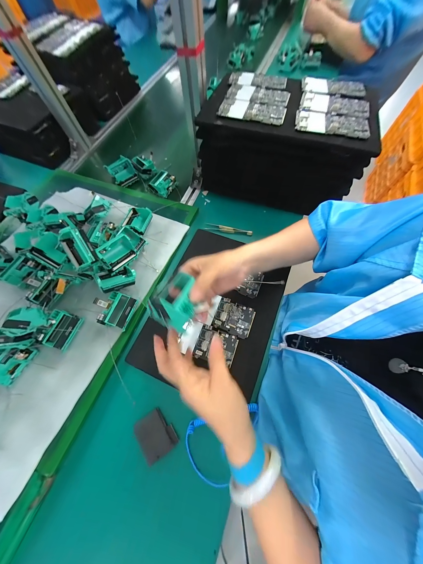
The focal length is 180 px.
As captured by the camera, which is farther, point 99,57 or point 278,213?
point 99,57

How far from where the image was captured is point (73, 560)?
1.179 feet

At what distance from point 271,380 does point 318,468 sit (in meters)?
0.15

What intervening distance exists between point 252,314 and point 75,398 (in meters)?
0.36

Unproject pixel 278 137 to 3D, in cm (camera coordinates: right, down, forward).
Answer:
(12.6, -27.4, 34.8)

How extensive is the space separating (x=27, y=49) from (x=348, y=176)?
2.416 ft

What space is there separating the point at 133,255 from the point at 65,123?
19.17 inches

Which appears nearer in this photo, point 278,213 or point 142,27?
point 278,213

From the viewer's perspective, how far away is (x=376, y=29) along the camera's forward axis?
2.068 feet

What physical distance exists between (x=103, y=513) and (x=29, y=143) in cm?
97.1

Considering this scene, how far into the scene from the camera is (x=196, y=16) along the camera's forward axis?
27.7cm

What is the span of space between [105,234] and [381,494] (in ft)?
1.79

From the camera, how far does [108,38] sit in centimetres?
56.2

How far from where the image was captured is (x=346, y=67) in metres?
0.74

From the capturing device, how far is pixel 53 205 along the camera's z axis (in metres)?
0.49

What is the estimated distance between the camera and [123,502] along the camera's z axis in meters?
0.45

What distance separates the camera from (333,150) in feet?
1.11

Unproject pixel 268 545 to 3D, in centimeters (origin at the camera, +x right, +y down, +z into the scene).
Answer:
(5.8, 26.6, 18.5)

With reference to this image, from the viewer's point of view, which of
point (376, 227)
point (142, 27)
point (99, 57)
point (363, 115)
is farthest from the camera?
point (142, 27)

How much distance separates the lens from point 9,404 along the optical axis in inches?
12.77

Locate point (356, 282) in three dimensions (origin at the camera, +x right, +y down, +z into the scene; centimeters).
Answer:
(18.1, 0.0, 22.9)

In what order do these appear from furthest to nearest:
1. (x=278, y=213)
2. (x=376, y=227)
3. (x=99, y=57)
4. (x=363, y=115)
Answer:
(x=99, y=57) > (x=278, y=213) > (x=363, y=115) > (x=376, y=227)

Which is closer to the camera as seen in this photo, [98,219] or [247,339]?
[247,339]
